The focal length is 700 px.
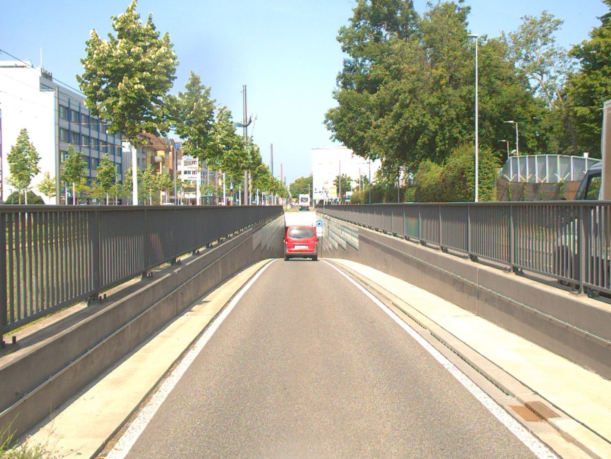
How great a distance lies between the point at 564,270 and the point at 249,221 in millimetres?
25340

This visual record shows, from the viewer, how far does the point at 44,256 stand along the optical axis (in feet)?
19.3

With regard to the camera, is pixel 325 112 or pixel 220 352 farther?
pixel 325 112

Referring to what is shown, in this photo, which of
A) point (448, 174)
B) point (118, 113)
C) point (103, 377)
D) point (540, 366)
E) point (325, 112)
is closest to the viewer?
point (103, 377)

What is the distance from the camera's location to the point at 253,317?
1116cm

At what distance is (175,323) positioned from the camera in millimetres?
10140

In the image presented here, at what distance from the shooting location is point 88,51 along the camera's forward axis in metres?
15.4

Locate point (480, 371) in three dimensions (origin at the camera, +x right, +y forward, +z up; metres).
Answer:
(1.83, 7.26, -1.41)

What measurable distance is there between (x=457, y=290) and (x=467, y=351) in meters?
4.77

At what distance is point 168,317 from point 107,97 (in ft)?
22.3

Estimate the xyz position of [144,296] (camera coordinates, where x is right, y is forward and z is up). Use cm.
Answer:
(-201, 876, -79)

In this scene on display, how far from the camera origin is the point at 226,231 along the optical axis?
2179 centimetres

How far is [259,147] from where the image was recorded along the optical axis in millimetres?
55831

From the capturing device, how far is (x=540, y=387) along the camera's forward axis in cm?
619

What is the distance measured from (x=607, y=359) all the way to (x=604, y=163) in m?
4.83

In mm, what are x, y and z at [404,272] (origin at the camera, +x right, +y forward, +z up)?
(2693, 19008, -1109)

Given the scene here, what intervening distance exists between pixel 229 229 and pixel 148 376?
16134 millimetres

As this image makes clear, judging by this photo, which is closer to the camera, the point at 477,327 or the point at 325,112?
the point at 477,327

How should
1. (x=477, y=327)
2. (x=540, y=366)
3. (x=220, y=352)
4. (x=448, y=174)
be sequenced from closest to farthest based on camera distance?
(x=540, y=366) → (x=220, y=352) → (x=477, y=327) → (x=448, y=174)

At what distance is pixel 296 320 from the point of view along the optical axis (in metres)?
10.8

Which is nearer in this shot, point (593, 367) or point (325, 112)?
point (593, 367)

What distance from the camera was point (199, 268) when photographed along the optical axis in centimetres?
1383

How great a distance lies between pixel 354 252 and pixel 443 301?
70.7 ft
